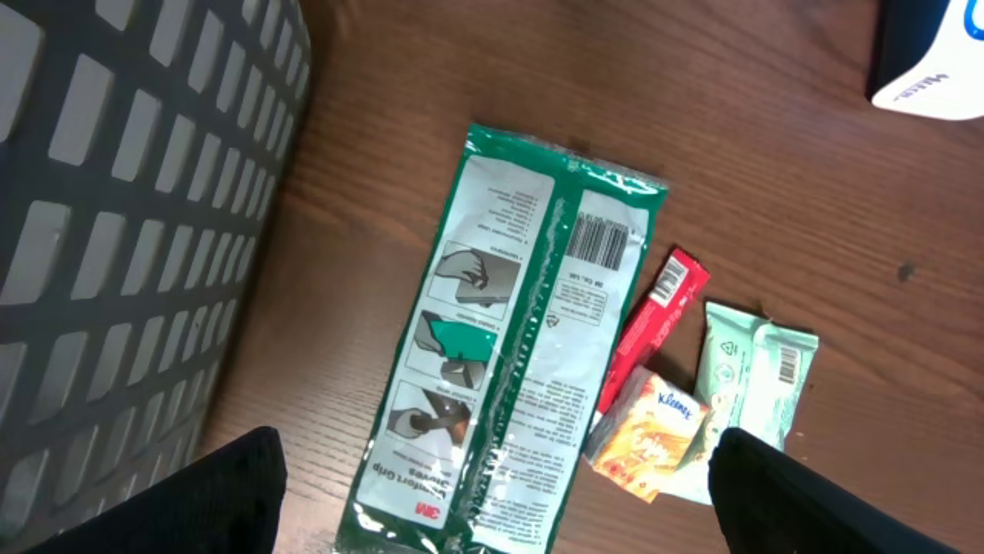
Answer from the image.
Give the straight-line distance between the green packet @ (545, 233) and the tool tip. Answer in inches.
9.5

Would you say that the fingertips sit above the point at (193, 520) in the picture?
yes

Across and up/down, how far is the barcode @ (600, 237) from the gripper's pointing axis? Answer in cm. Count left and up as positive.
-6.9, -4.9

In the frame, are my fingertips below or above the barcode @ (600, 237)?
below

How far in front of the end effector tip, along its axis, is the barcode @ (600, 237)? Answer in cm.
23.5

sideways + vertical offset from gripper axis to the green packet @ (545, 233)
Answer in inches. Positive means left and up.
-1.3, -1.8

